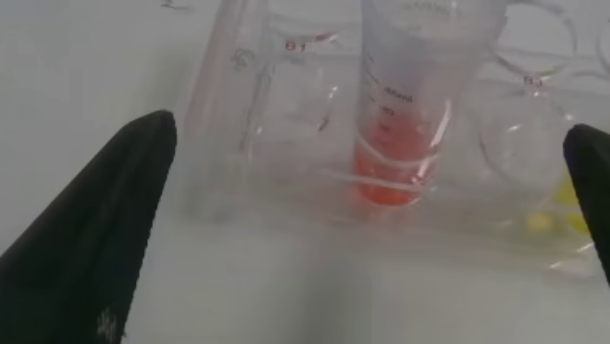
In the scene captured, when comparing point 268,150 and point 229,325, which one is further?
point 268,150

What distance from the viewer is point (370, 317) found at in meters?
0.20

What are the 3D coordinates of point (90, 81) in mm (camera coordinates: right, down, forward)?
(-97, -41, 242)

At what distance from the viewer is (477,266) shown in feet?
0.67

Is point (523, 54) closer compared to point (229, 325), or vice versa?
point (229, 325)

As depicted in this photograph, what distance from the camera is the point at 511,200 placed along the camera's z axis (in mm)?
208

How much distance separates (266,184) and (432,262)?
0.07 m

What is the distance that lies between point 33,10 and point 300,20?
131mm

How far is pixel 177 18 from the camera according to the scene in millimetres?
255

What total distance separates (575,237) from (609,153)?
0.12 meters

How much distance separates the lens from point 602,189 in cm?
9.7

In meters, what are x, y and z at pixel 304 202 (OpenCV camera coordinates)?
(0.000, 0.012, 0.215)

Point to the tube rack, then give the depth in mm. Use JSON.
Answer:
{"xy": [461, 185], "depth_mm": 211}

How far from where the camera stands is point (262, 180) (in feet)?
0.72

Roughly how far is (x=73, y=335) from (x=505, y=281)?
0.556 feet

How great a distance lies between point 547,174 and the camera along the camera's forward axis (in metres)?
0.21

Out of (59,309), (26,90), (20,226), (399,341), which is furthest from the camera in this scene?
(26,90)

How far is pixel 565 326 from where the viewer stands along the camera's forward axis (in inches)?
7.68
